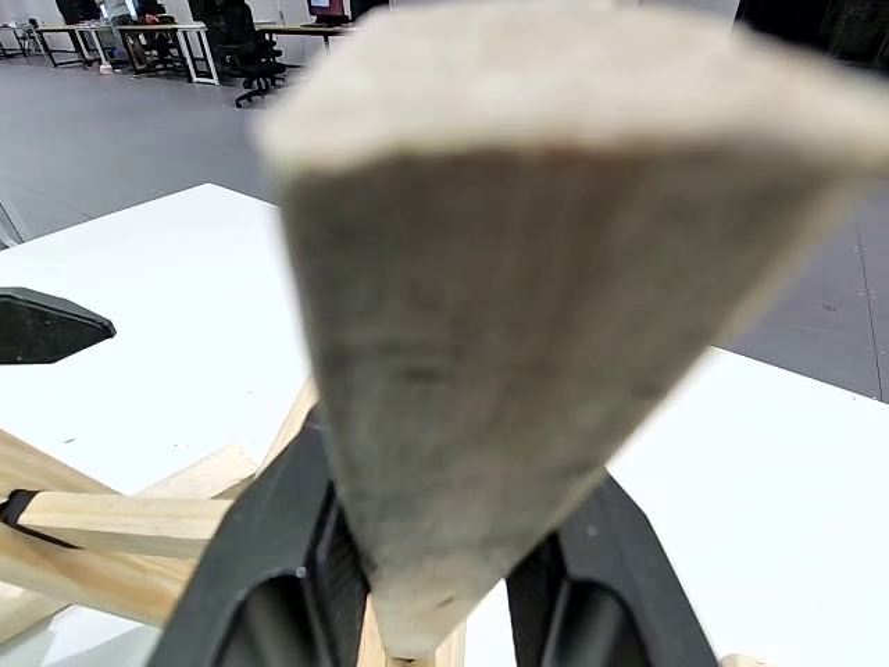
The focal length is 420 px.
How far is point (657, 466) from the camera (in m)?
0.295
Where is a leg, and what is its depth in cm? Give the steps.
Pixel: (516, 318)
Endpoints: (316, 63), (667, 395)
Size in the image = √((667 - 316)² + (395 - 63)²) = 483 px
True size ≈ 4.6 cm
Distance = focal length × true size / size in the image = 420 × 4.6 / 483 = 4.0 cm
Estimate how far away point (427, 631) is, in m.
0.095
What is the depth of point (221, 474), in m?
0.272
